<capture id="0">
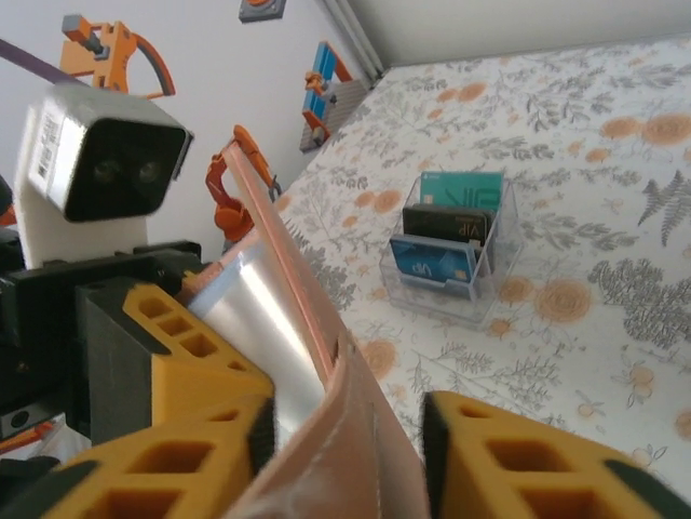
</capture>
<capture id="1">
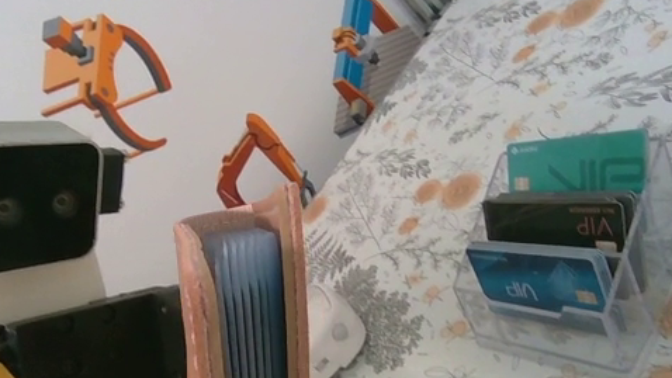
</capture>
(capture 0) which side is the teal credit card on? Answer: right
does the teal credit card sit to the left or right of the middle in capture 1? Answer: right
